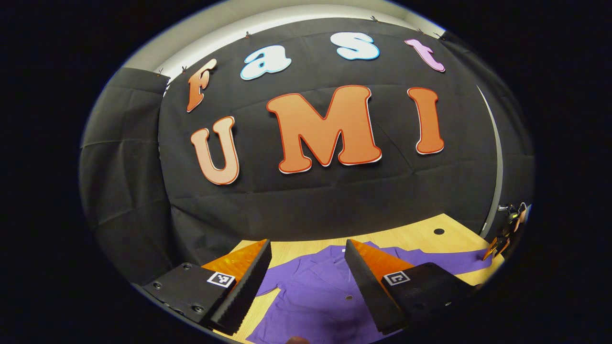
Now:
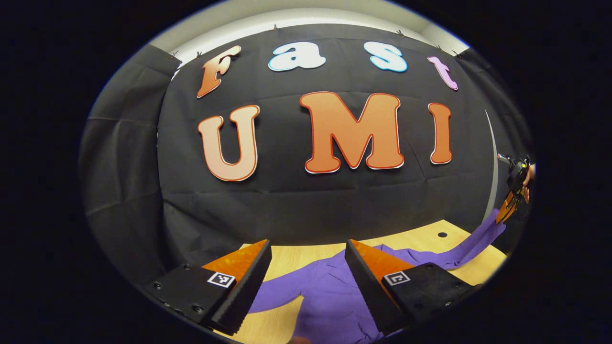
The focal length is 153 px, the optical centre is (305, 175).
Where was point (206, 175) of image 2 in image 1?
[203, 180]
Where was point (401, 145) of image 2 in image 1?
[376, 137]
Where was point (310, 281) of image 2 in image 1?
[290, 276]
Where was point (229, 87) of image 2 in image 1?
[210, 100]
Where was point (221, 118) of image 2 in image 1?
[206, 130]
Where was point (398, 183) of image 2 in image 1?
[379, 177]
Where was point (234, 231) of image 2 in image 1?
[231, 229]
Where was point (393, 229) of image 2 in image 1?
[383, 225]
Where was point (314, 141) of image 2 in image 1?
[283, 143]
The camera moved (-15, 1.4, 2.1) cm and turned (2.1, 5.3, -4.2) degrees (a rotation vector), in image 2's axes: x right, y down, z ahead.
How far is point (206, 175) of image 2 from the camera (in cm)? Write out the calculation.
Same point in image 1: (203, 180)
Lens distortion: too large to triangulate
Estimated depth ≈ 61.9 cm
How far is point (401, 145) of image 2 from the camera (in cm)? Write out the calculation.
Same point in image 1: (376, 137)
Lens distortion: too large to triangulate
Estimated depth ≈ 49.8 cm
